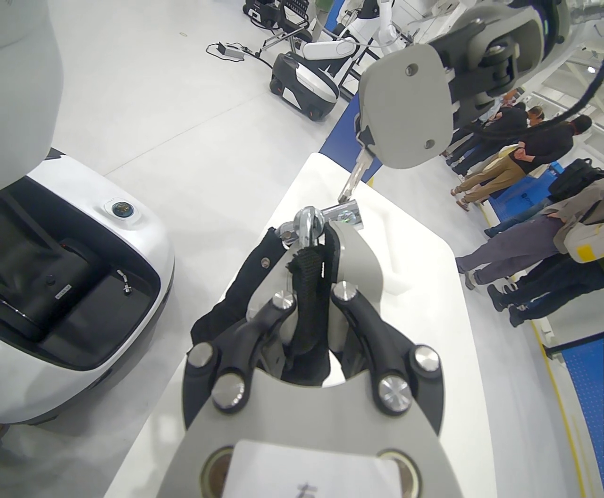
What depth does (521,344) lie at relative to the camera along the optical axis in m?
2.011

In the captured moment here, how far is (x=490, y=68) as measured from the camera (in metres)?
0.109

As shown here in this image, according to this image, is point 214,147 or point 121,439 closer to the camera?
point 121,439

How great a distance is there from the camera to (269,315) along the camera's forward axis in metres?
0.082

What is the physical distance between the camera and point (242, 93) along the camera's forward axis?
2054 millimetres

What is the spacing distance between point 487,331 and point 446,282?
171.0 cm

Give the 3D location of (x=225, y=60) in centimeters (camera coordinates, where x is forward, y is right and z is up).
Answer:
(225.7, -92.7, 186.5)

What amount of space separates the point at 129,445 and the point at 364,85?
3.190 ft

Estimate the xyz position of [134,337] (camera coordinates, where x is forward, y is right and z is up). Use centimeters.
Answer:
(52.2, -44.3, -24.7)

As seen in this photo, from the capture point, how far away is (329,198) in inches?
21.94

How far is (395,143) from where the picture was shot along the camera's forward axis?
0.128 meters

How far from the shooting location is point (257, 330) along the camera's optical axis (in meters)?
0.077

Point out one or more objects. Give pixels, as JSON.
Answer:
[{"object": "lock", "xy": [346, 216]}, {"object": "key", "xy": [352, 178]}]

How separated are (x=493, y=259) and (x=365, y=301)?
2.316 m

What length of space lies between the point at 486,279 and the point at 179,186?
253.6 centimetres

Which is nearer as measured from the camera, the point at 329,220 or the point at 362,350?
the point at 362,350

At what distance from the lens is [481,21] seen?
0.110 metres

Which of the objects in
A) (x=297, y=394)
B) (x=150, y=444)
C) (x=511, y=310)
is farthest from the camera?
(x=511, y=310)
